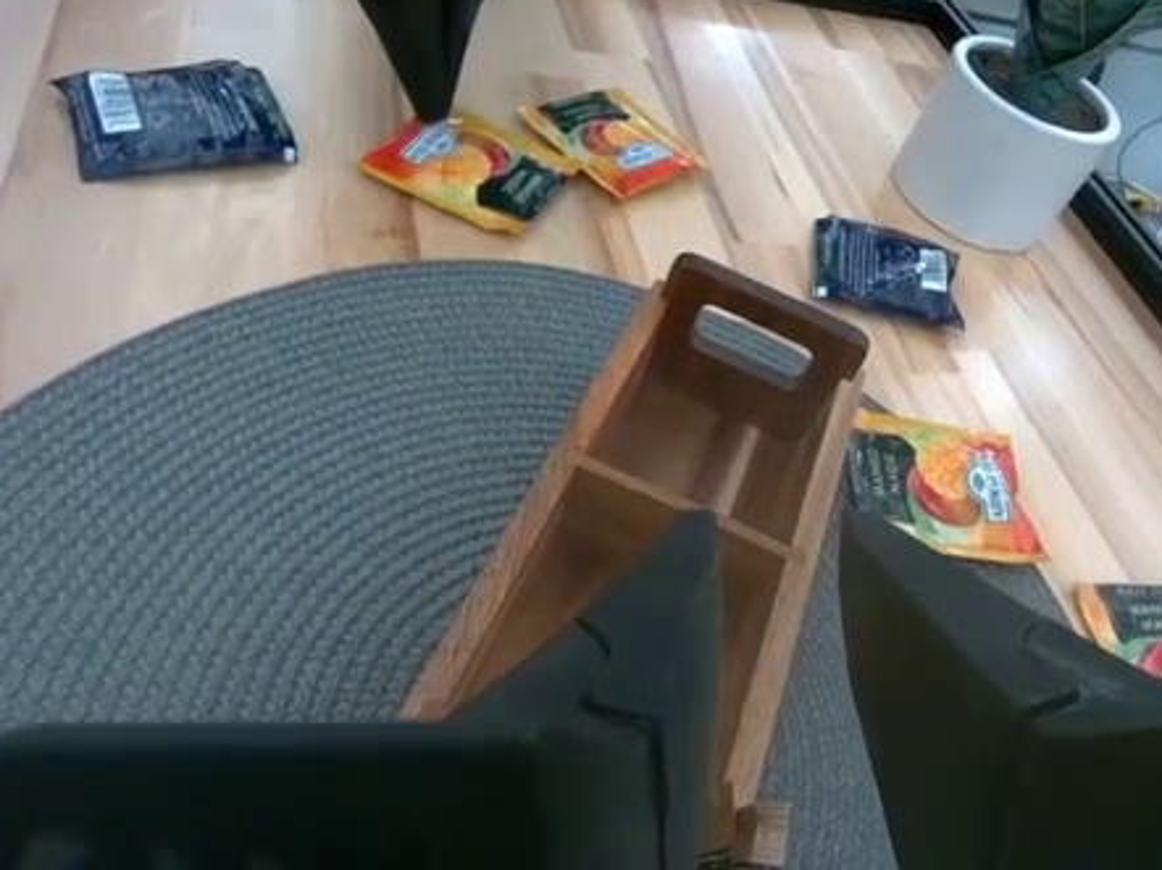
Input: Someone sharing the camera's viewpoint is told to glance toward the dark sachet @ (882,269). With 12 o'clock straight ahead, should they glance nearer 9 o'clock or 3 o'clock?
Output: 3 o'clock
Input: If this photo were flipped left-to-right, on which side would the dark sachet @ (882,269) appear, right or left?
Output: left
